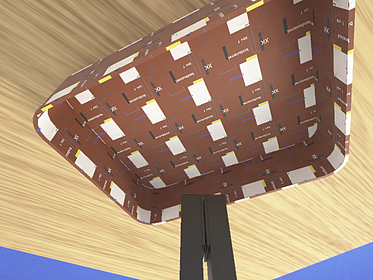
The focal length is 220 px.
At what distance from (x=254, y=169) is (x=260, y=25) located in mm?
153

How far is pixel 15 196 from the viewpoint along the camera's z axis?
1.011ft

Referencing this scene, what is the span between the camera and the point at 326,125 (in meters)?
0.218

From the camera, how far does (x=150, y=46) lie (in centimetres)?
14.8

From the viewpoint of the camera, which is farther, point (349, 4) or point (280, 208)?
point (280, 208)

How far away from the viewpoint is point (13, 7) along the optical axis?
166 millimetres

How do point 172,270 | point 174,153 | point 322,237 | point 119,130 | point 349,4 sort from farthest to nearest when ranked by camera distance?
point 172,270
point 322,237
point 174,153
point 119,130
point 349,4

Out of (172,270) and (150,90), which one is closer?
(150,90)

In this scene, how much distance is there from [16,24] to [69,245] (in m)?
0.374

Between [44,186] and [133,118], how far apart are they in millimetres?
174

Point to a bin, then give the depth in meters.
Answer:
(211, 106), 0.224 meters

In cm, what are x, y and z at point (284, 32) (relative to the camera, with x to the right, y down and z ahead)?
(8.1, -8.9, 18.2)

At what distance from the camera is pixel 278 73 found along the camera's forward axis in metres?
0.204

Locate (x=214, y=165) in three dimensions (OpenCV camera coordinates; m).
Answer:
(0.035, 0.032, 0.278)

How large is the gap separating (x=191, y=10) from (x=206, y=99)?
0.078 metres

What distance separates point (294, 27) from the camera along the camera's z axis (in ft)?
0.587

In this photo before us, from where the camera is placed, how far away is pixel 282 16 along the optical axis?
6.84 inches

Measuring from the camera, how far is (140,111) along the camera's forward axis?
224 mm
